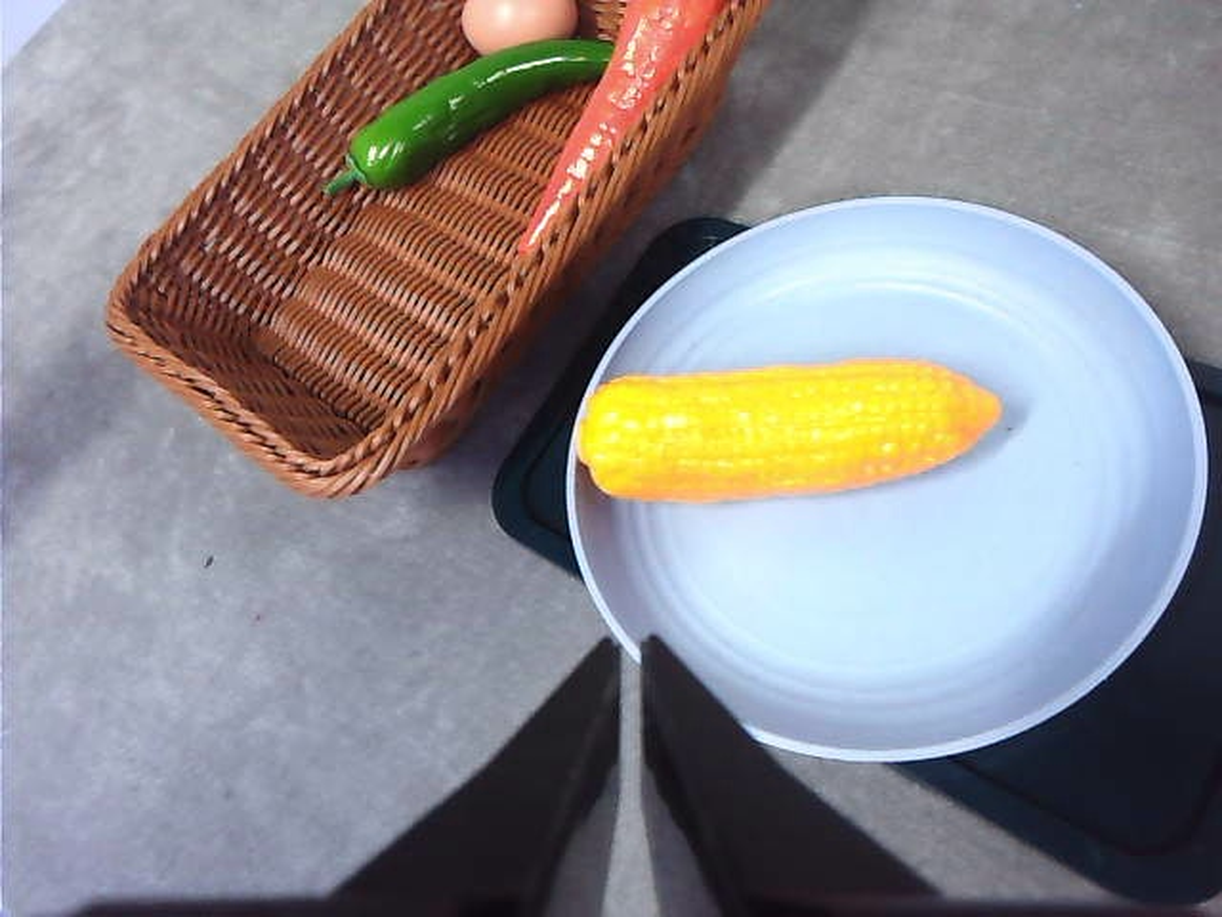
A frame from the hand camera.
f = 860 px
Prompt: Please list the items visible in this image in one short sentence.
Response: The image shows a brown basket holding an egg, a green pepper and an orange-red carrot, a pale round plate with a yellow corn cob, a dark board or tray beneath the plate, a grey surface, and dark gripper fingers.

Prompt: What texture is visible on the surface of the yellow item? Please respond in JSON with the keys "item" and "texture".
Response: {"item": "corn cob", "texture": "bumpy rows of kernels"}

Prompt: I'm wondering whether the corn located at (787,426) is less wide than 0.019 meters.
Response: no

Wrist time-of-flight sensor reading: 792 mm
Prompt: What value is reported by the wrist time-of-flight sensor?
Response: It reports 792 mm.

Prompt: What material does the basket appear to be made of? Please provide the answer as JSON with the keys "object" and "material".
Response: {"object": "basket", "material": "wicker or a wicker-like material"}

